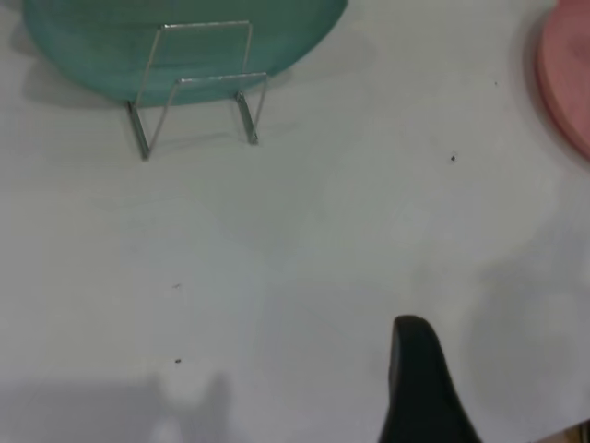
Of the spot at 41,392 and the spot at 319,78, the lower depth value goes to the spot at 41,392.
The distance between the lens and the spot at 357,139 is 472 mm.
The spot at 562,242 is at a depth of 505 mm.
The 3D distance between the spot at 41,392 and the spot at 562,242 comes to 431 mm.
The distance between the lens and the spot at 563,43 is 555 mm.
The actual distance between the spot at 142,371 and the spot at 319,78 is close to 271 mm.
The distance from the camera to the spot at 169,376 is 380 mm.
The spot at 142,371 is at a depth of 376 mm.
